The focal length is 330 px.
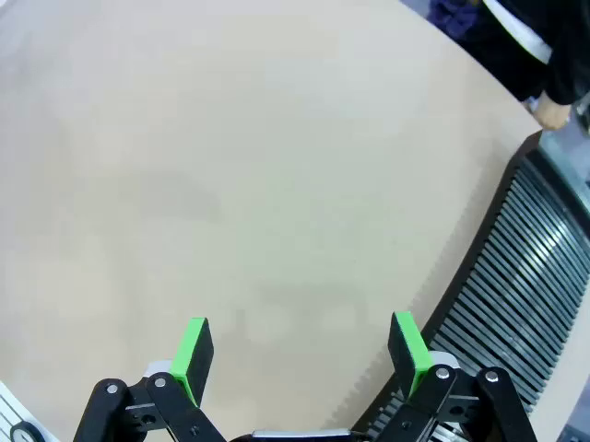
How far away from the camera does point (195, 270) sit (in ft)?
0.820

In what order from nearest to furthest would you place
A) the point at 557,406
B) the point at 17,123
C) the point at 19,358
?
1. the point at 19,358
2. the point at 17,123
3. the point at 557,406

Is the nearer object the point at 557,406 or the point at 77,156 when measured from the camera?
the point at 77,156

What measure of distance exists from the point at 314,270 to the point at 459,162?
183mm

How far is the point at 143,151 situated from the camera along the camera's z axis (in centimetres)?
25.5

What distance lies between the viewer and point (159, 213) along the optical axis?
251mm

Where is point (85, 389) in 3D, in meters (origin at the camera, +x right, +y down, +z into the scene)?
(-0.178, 0.137, 0.219)

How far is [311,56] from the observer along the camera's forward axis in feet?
0.961

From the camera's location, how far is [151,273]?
24.4cm

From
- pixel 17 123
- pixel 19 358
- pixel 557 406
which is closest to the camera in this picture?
pixel 19 358

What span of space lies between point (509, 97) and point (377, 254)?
0.907 feet

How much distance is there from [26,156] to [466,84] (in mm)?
467

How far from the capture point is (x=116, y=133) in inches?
9.99

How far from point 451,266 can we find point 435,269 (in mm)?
18

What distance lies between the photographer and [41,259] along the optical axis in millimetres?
228

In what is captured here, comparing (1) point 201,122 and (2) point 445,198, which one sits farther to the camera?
(2) point 445,198

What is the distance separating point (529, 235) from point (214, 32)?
37.2cm

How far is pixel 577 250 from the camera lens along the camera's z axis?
29.1 cm

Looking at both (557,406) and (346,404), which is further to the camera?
(557,406)

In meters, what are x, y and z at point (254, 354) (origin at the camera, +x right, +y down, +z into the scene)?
(-0.032, 0.099, 0.248)

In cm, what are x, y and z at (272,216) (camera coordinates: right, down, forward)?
(-1.8, -0.9, 26.5)

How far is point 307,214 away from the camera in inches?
10.63

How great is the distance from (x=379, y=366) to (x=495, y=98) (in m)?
0.326
